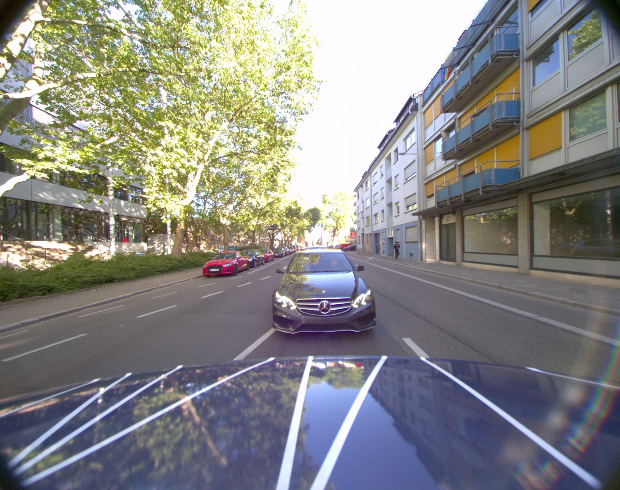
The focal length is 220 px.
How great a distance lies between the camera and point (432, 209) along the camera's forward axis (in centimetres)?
1396

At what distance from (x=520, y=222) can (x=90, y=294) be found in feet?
57.1

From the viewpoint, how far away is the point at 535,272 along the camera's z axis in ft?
28.3

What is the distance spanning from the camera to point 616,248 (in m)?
14.6

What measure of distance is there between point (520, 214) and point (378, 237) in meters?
21.6

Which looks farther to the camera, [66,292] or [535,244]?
[535,244]

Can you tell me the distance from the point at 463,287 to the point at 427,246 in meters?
9.13

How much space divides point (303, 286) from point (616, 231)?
75.8ft

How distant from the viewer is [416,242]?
18793 mm

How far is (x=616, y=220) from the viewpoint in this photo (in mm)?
14927

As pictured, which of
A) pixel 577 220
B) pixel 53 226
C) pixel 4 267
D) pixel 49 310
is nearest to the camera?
pixel 49 310

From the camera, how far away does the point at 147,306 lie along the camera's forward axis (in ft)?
22.5

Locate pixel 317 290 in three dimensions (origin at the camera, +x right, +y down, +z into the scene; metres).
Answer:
(0.10, 0.78, 3.93)

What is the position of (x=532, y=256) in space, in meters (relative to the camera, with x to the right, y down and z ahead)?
(8.89, 0.35, 8.74)

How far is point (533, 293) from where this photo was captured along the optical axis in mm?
6780

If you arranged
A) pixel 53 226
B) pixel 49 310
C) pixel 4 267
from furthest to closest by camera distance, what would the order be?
pixel 53 226
pixel 4 267
pixel 49 310

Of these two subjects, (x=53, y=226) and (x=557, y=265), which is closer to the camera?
(x=557, y=265)

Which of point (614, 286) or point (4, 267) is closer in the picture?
point (614, 286)

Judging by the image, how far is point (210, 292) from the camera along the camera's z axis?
28.1 feet

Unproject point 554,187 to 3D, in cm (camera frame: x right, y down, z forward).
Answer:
(866, -213, 775)

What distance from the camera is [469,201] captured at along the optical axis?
10.5 meters

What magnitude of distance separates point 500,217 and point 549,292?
7.62 metres

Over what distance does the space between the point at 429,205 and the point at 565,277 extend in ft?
32.5
